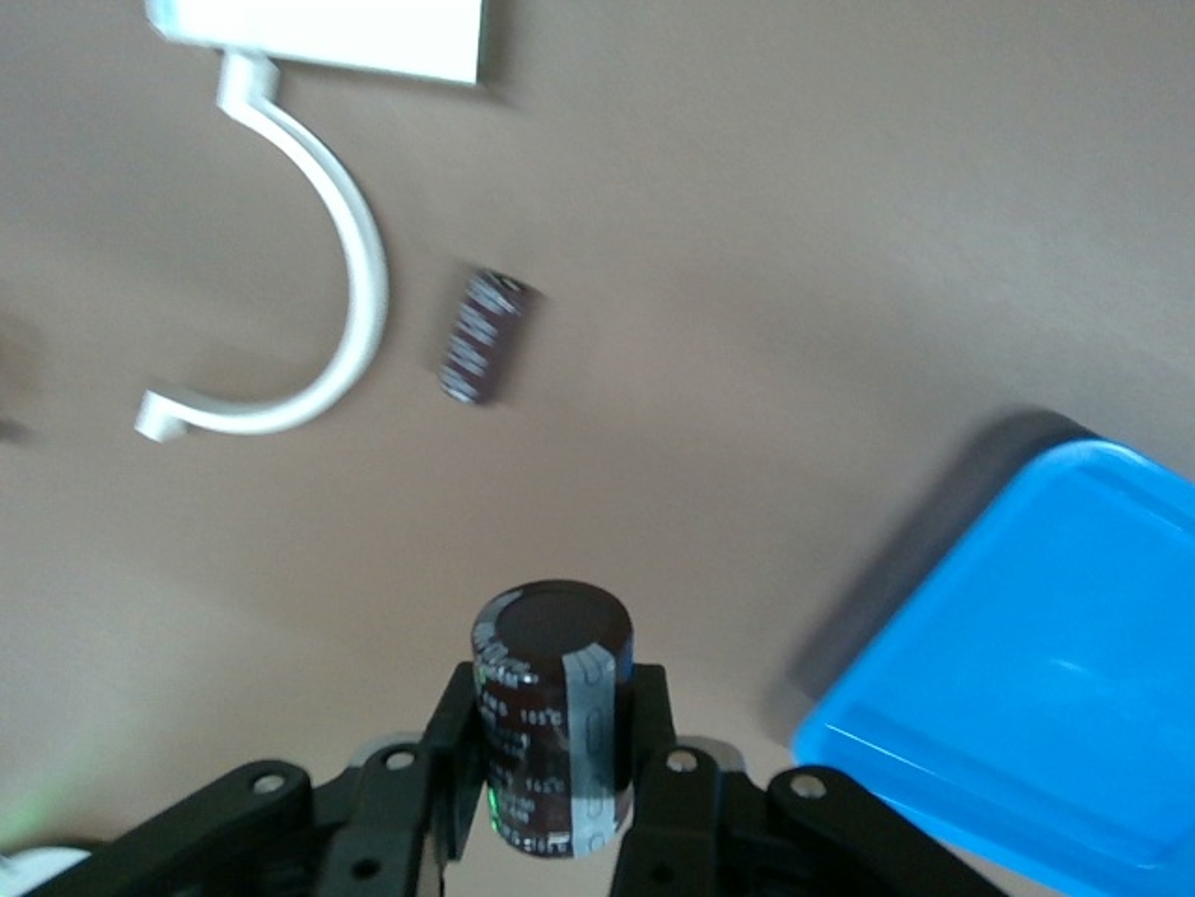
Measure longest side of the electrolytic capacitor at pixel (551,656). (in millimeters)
~51 mm

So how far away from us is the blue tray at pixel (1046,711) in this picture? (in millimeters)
~454 mm

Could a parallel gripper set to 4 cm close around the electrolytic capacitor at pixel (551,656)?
yes

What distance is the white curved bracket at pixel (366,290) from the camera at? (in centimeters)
~34.3 cm

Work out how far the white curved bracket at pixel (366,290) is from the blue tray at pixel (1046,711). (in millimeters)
~473 mm

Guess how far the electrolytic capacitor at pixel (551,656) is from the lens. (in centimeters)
~12.5 cm

